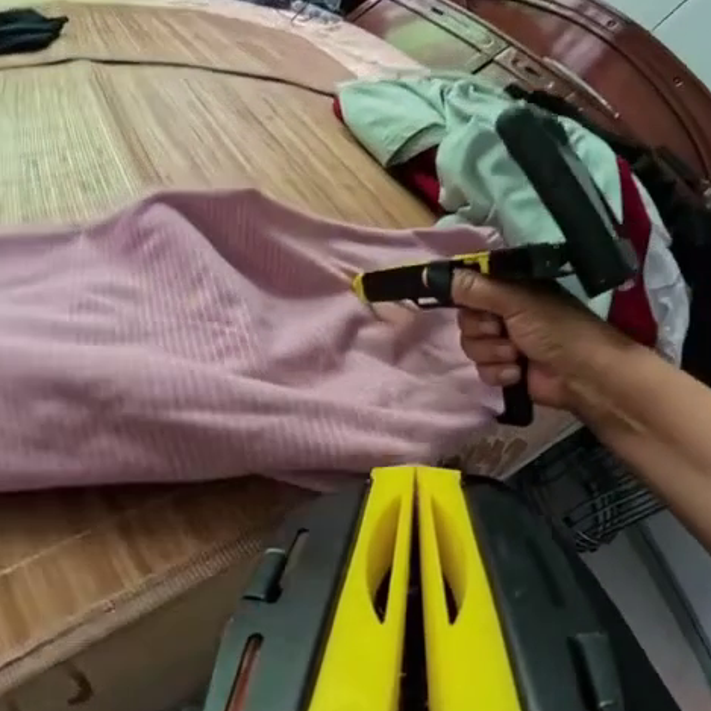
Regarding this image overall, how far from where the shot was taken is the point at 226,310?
292 millimetres

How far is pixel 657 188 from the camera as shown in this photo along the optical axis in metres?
0.738

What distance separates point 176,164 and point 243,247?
0.662 feet

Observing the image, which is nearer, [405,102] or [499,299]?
[499,299]

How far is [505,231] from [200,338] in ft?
1.402

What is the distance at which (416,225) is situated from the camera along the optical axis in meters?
0.609

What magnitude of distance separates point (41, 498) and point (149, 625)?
3.56 inches

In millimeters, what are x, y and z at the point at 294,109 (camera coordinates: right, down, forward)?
(-114, -440, 719)

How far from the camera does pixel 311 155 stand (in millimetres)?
612

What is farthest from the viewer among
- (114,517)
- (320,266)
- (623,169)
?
(623,169)

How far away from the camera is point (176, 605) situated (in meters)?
0.186

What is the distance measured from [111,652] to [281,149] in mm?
601

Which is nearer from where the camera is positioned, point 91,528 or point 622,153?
point 91,528

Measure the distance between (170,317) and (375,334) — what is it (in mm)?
159

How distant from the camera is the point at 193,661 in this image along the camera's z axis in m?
0.208

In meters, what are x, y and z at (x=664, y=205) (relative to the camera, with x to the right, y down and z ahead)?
(0.594, -0.347, 0.716)

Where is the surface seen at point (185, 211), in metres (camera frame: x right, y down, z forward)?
(-0.132, -0.118, 0.325)

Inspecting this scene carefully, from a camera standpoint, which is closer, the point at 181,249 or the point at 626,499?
the point at 181,249

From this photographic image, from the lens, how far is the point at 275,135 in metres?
0.606

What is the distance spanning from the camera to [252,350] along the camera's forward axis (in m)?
0.280

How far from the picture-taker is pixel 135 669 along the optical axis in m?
0.171

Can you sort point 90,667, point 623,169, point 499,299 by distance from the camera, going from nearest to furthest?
point 90,667
point 499,299
point 623,169

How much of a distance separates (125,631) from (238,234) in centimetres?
29.0
